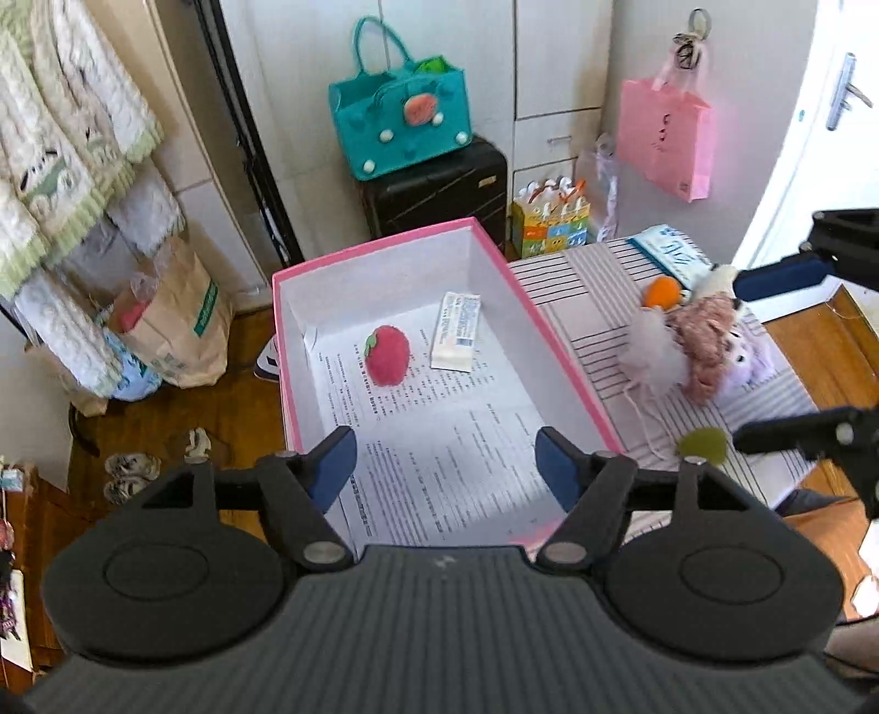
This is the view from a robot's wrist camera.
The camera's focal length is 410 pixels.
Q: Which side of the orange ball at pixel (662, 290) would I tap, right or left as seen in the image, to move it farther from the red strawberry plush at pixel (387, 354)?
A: left
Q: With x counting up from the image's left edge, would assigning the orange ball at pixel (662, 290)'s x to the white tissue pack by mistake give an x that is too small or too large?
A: too large
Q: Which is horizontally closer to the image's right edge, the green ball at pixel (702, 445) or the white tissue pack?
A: the green ball
